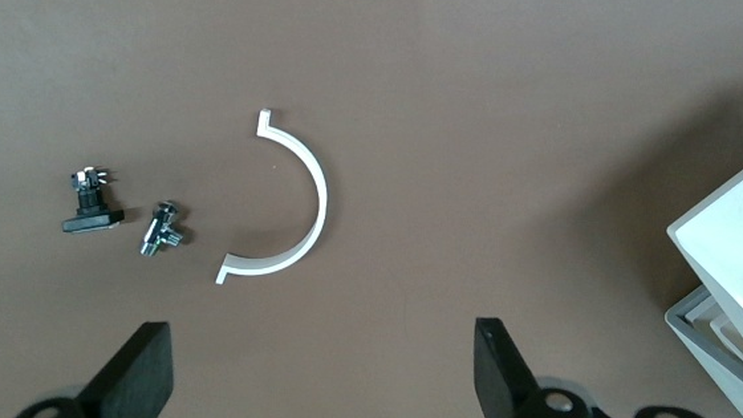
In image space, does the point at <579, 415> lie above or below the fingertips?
Below
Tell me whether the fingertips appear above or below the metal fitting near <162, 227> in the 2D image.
Below
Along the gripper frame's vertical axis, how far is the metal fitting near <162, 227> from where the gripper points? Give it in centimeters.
Down by 6.7 cm
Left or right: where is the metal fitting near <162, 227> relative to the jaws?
Left
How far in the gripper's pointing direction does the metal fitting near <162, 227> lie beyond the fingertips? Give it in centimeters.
Approx. 37.5 cm
